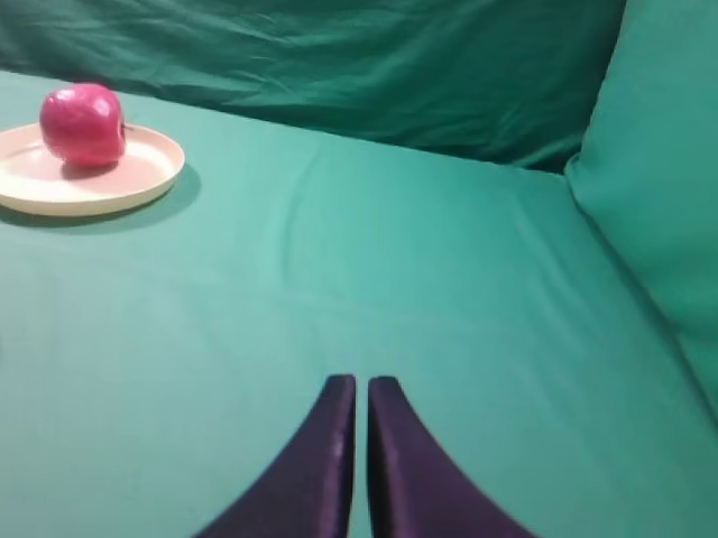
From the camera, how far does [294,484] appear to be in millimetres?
77

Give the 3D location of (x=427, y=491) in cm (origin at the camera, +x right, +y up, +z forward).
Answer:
(1.0, -3.1, 7.6)

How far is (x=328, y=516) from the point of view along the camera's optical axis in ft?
0.229

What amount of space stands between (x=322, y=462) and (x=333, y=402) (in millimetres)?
20

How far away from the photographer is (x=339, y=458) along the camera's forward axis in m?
0.085

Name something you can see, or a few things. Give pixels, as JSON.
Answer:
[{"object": "plate", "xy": [91, 173]}]

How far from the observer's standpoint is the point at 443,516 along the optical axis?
0.230 ft

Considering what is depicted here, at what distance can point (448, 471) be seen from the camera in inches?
3.21

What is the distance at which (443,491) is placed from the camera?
0.076 meters

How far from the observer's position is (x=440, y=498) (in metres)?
0.074

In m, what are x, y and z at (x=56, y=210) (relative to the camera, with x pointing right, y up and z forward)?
(-0.223, 0.041, 0.414)

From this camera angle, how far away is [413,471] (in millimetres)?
81
